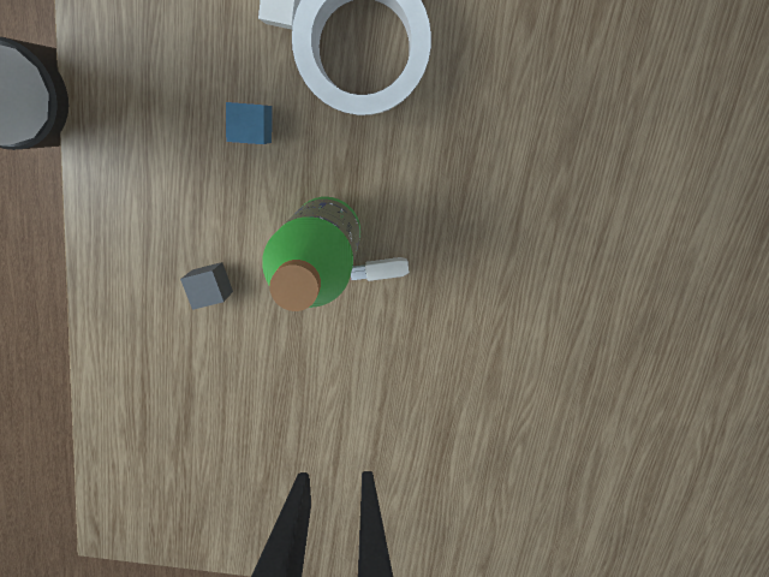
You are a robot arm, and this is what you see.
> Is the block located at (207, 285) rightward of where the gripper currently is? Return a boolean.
False
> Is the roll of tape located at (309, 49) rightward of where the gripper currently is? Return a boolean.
False
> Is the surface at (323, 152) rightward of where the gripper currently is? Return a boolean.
False
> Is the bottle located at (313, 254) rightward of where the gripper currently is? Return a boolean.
False
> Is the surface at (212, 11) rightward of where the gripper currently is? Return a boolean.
False
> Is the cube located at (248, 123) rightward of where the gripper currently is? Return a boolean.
False
